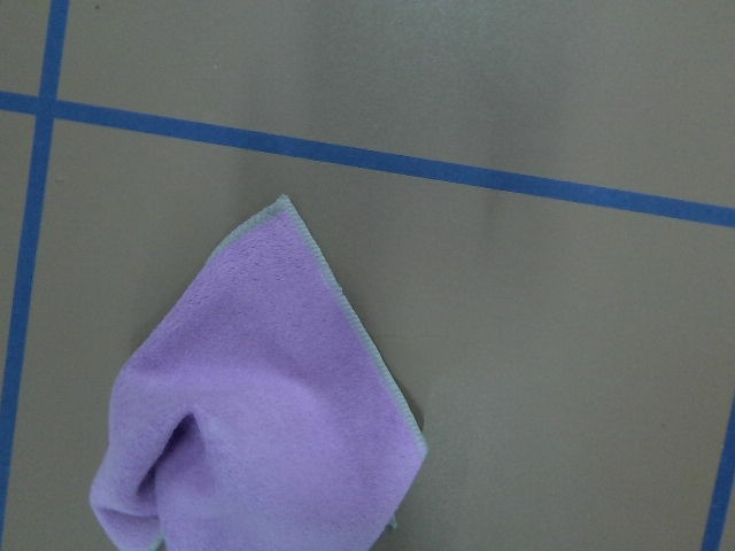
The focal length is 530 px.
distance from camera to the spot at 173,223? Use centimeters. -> Approximately 28.9 centimeters.
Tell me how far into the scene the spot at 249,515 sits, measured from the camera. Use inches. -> The camera is 10.0 inches from the spot at 249,515.
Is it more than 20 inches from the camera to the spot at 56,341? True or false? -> False
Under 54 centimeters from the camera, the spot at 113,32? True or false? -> True
